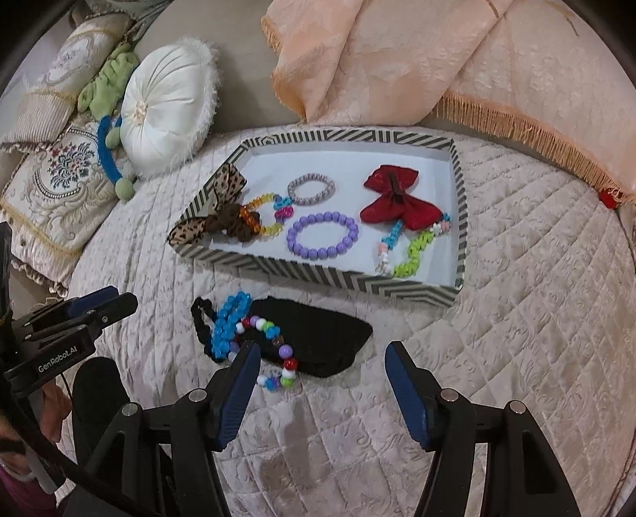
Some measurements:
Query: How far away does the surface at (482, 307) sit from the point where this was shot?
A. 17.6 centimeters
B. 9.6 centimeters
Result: A.
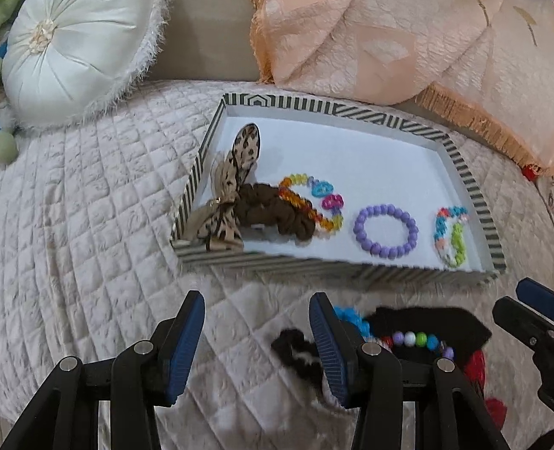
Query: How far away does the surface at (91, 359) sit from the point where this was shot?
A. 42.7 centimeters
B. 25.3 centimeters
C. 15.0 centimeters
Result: C.
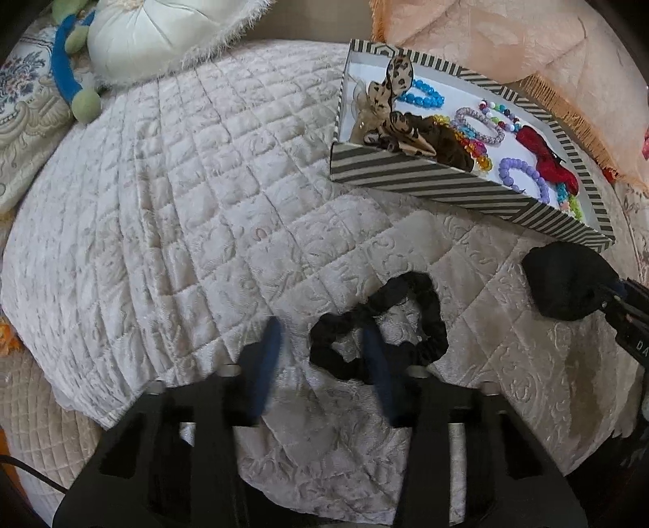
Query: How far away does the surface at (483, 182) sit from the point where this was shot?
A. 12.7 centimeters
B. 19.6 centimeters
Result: A.
